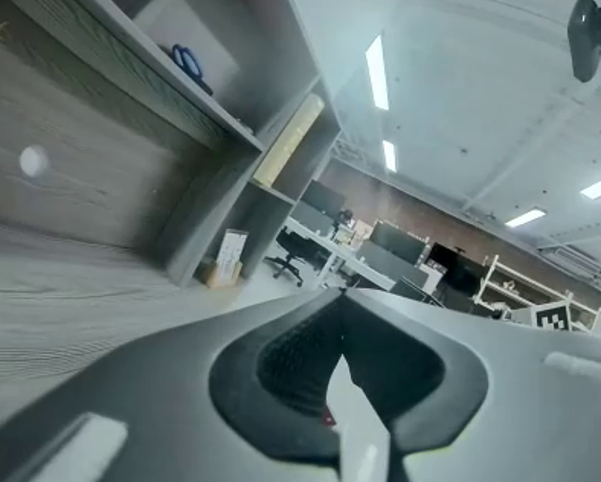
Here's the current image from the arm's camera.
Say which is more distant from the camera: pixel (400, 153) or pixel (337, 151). Pixel (337, 151)
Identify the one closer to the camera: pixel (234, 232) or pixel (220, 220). Pixel (220, 220)
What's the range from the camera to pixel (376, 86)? 1.89 meters
